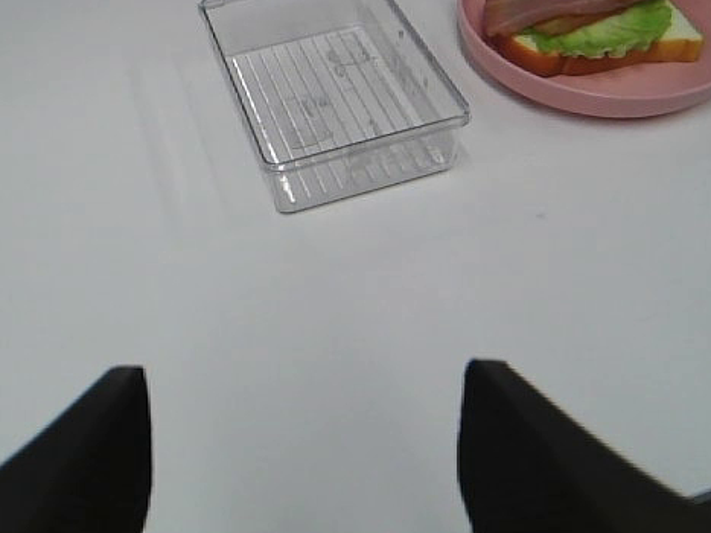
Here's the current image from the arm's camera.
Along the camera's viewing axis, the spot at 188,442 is 38 centimetres out.
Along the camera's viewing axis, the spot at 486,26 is 56 centimetres out.
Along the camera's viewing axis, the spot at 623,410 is 39 centimetres out.
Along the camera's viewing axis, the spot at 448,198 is 48 centimetres out.
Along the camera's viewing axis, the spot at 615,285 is 44 centimetres out.
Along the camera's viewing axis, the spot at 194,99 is 54 centimetres out.
